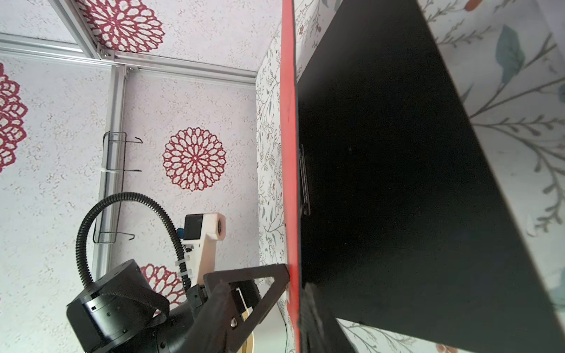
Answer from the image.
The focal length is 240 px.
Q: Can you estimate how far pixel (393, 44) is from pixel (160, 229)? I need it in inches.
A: 24.0 in.
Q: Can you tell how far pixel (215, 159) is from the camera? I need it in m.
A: 0.662 m.
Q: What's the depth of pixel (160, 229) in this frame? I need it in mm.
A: 591 mm.
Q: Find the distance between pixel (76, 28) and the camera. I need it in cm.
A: 45.4 cm.
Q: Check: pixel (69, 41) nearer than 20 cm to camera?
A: No.
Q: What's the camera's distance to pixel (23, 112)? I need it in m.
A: 0.511 m.
